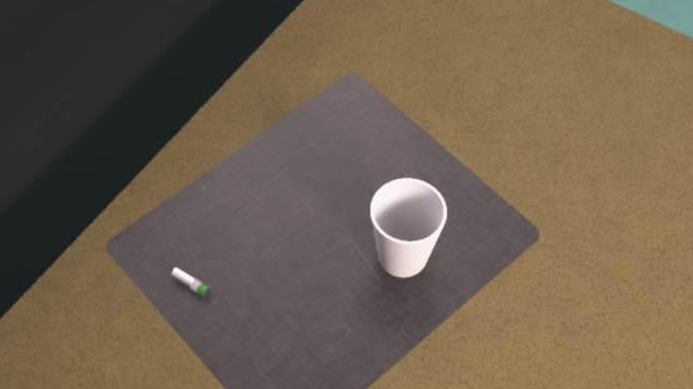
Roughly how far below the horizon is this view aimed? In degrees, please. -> about 58 deg
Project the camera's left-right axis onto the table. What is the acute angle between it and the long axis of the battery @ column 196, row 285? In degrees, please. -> about 33 deg
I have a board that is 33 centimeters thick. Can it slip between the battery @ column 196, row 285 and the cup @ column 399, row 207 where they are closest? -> no
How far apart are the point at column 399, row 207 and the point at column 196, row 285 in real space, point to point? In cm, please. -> about 26 centimeters
